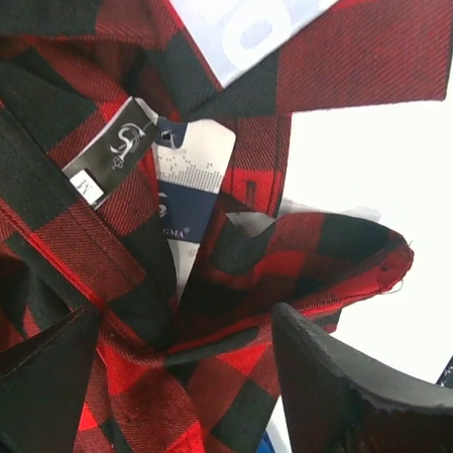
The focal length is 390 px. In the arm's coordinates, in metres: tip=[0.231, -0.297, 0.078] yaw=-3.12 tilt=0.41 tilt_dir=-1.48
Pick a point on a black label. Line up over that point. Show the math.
Black label: at (112, 151)
Where the gripper would land: (189, 270)
Gap right in the picture ≈ -0.023 m
Gap up in the picture ≈ 0.060 m
Picture right, in the arm's axes = (cos(yaw), sin(yaw)) = (cos(-3.12), sin(-3.12)) = (-1.000, -0.022)
Picture up, in the arm's axes = (-sin(yaw), cos(yaw)) = (0.022, -1.000)
Move = gap right × picture right + gap up × picture up = -0.023 × (-1.000, -0.022) + 0.060 × (0.022, -1.000) = (0.024, -0.059) m
New position = tip + move = (0.231, -0.297) + (0.024, -0.059) = (0.255, -0.356) m
Length of the move = √(0.024² + (-0.059)²) = 0.064 m
Lined up already (within 0.02 m)? 0.064 ≥ 0.02, so no
